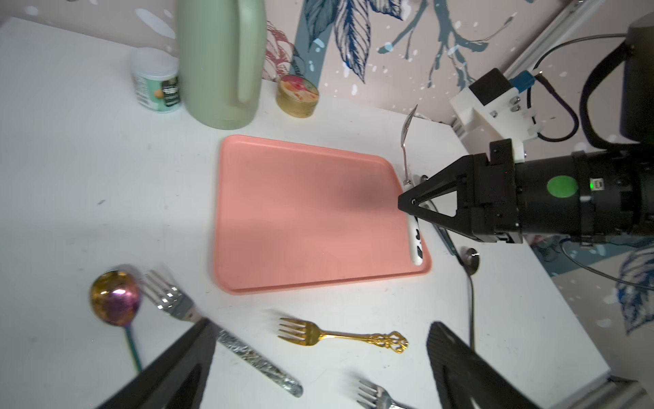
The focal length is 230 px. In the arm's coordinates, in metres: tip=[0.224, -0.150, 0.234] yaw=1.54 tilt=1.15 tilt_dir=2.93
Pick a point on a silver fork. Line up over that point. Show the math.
Silver fork: at (169, 299)
Going straight down, the gripper lands at: (250, 364)
Gap right in the picture ~ -0.104 m
Gap up in the picture ~ 0.058 m
Picture right, in the arm's axes = (cos(yaw), sin(yaw)) = (cos(1.54), sin(1.54)) = (0.031, 1.000)
Picture up, in the arm's axes = (-sin(yaw), cos(yaw)) = (-1.000, 0.031)
Move = gap right * picture right + gap up * picture up = -0.104 * (0.031, 1.000) + 0.058 * (-1.000, 0.031) = (-0.061, -0.102) m
New position = tip + move = (0.224, -0.150) + (-0.061, -0.102) = (0.163, -0.252) m
Length of the move = sqrt((-0.061)**2 + (-0.102)**2) = 0.119 m
Already lined up (within 0.02 m)? 0.119 >= 0.02, so no
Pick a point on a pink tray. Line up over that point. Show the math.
Pink tray: at (312, 223)
Going straight down, the gripper lands at: (250, 364)
Gap right in the picture ~ 0.067 m
Gap up in the picture ~ 0.190 m
Picture right, in the arm's axes = (cos(yaw), sin(yaw)) = (cos(1.54), sin(1.54)) = (0.031, 1.000)
Picture up, in the arm's axes = (-sin(yaw), cos(yaw)) = (-1.000, 0.031)
Move = gap right * picture right + gap up * picture up = 0.067 * (0.031, 1.000) + 0.190 * (-1.000, 0.031) = (-0.188, 0.073) m
New position = tip + move = (0.224, -0.150) + (-0.188, 0.073) = (0.036, -0.077) m
Length of the move = sqrt((-0.188)**2 + 0.073**2) = 0.202 m
Already lined up (within 0.02 m)? 0.202 >= 0.02, so no
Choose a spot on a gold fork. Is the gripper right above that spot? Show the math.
Gold fork: at (305, 331)
Going straight down, the gripper lands at: (250, 364)
Gap right in the picture ~ 0.064 m
Gap up in the picture ~ 0.036 m
Picture right, in the arm's axes = (cos(yaw), sin(yaw)) = (cos(1.54), sin(1.54)) = (0.031, 1.000)
Picture up, in the arm's axes = (-sin(yaw), cos(yaw)) = (-1.000, 0.031)
Move = gap right * picture right + gap up * picture up = 0.064 * (0.031, 1.000) + 0.036 * (-1.000, 0.031) = (-0.034, 0.065) m
New position = tip + move = (0.224, -0.150) + (-0.034, 0.065) = (0.190, -0.085) m
Length of the move = sqrt((-0.034)**2 + 0.065**2) = 0.073 m
Lined up (within 0.02 m)? 0.073 >= 0.02, so no
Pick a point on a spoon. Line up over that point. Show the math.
Spoon: at (114, 293)
Going straight down, the gripper lands at: (250, 364)
Gap right in the picture ~ -0.150 m
Gap up in the picture ~ 0.053 m
Picture right, in the arm's axes = (cos(yaw), sin(yaw)) = (cos(1.54), sin(1.54)) = (0.031, 1.000)
Picture up, in the arm's axes = (-sin(yaw), cos(yaw)) = (-1.000, 0.031)
Move = gap right * picture right + gap up * picture up = -0.150 * (0.031, 1.000) + 0.053 * (-1.000, 0.031) = (-0.058, -0.148) m
New position = tip + move = (0.224, -0.150) + (-0.058, -0.148) = (0.166, -0.298) m
Length of the move = sqrt((-0.058)**2 + (-0.148)**2) = 0.159 m
Already lined up (within 0.02 m)? 0.159 >= 0.02, so no
